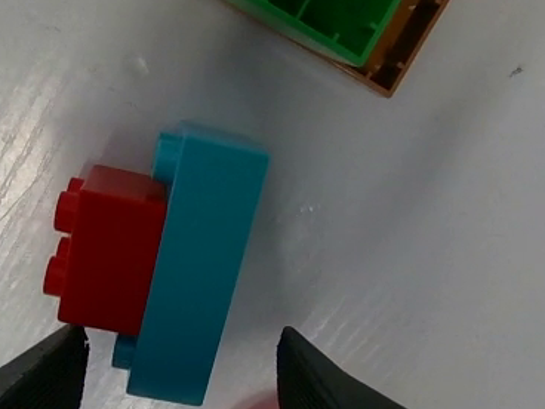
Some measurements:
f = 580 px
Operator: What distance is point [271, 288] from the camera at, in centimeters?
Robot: 16.5 centimeters
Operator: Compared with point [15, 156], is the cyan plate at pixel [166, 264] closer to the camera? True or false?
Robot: true
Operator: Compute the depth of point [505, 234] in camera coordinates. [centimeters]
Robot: 17.4 centimeters
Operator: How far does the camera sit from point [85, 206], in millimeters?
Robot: 117 millimeters
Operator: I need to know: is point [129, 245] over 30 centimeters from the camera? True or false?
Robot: false
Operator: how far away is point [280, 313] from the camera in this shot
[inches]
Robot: 6.6 inches
